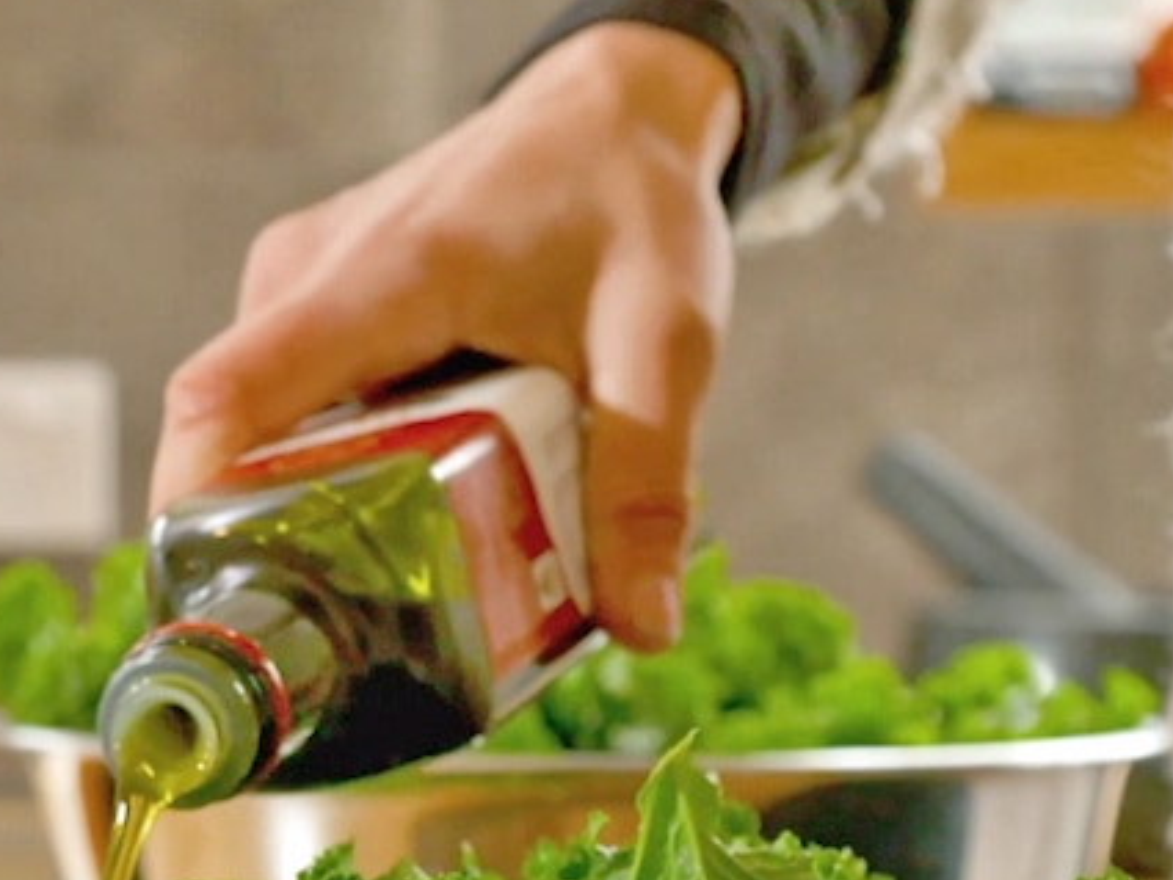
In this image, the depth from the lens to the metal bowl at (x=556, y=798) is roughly 115 cm.
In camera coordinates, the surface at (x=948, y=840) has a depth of 117 cm.
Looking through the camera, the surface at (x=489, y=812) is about 114 cm away.
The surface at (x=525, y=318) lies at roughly 106 cm from the camera.
